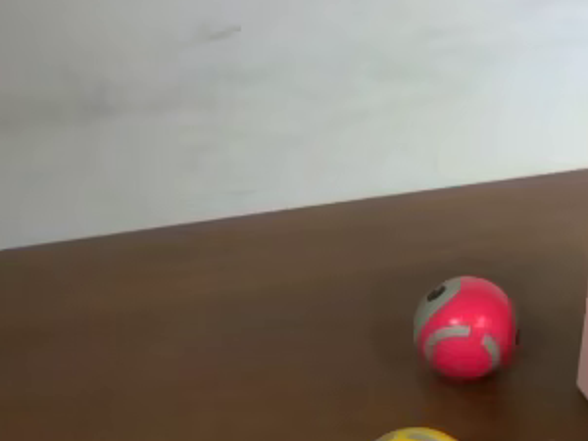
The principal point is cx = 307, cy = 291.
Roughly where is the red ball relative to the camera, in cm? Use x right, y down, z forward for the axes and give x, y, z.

(8.8, 1.6, 34.9)

